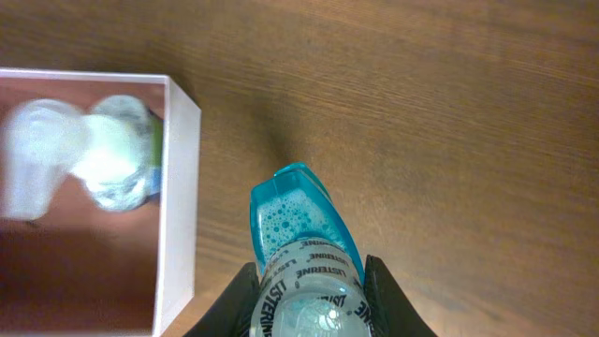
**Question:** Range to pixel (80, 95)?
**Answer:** roughly 27.5 centimeters

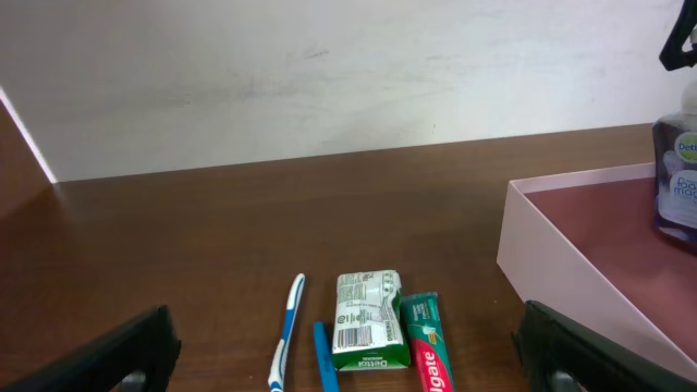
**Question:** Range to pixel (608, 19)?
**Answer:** roughly 52.3 centimeters

